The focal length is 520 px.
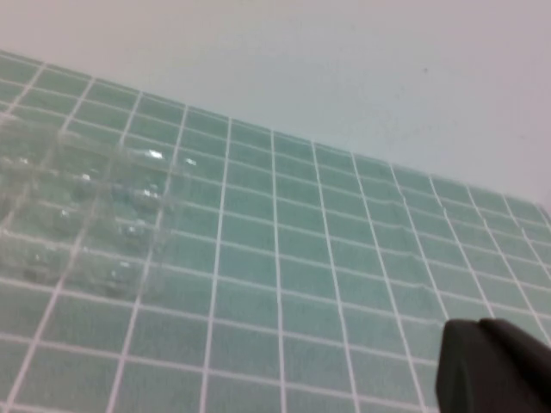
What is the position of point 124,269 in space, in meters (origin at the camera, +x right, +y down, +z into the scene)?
(-0.097, 0.034, 0.341)

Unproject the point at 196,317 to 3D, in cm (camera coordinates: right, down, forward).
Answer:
(-4.9, 6.4, 33.1)

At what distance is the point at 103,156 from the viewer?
0.42 m

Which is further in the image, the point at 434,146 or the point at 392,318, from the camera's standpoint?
the point at 434,146

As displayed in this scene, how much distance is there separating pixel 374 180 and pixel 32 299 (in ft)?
1.14

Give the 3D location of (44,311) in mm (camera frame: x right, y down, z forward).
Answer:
(-130, 54, 299)

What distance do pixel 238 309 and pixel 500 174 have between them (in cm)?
38.0

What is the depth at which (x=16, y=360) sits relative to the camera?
0.27 m

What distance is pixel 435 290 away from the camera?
43.2cm

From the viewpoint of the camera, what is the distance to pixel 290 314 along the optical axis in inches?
14.13

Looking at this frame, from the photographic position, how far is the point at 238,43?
48.5 centimetres

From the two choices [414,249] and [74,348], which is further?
[414,249]

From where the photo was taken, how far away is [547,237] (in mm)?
562

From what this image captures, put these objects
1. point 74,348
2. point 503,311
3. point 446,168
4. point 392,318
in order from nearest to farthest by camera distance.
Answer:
point 74,348 → point 392,318 → point 503,311 → point 446,168

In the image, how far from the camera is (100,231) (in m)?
0.36

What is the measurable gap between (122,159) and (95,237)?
9.5cm

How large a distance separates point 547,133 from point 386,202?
196mm

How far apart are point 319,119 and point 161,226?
0.23 meters

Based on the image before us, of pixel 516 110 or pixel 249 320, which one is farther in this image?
pixel 516 110

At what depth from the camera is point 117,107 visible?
479 mm

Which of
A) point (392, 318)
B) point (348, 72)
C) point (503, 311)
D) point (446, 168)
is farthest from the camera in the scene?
point (446, 168)

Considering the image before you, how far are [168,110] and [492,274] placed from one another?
1.109 ft

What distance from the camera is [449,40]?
48.6cm
